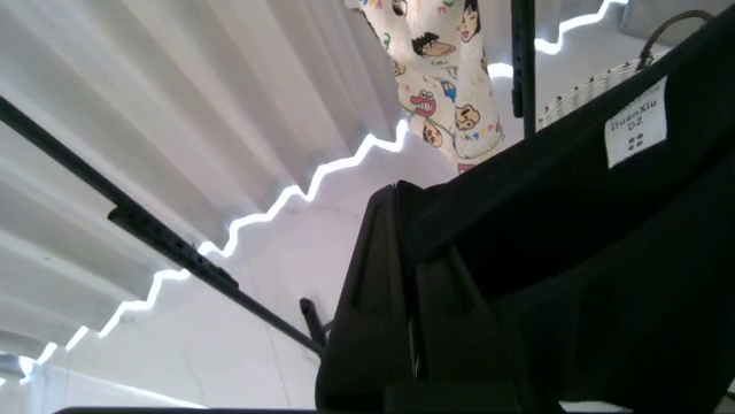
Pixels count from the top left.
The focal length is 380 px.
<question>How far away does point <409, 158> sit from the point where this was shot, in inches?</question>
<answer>Maybe 56.5 in.</answer>
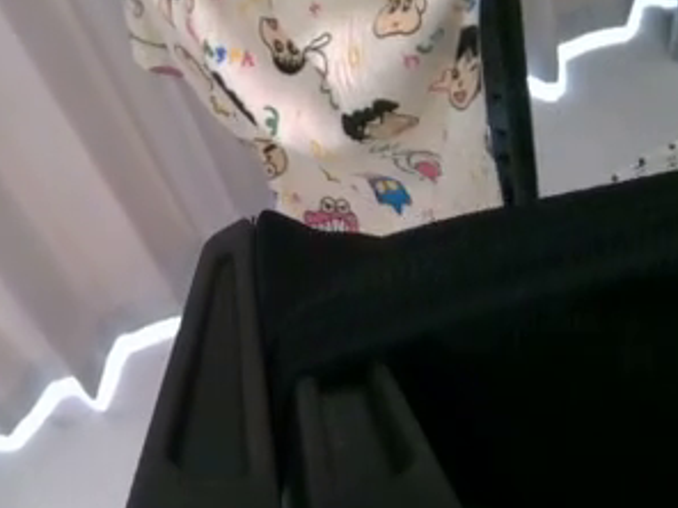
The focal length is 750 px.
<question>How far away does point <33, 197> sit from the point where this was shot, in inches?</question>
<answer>Maybe 46.3 in.</answer>
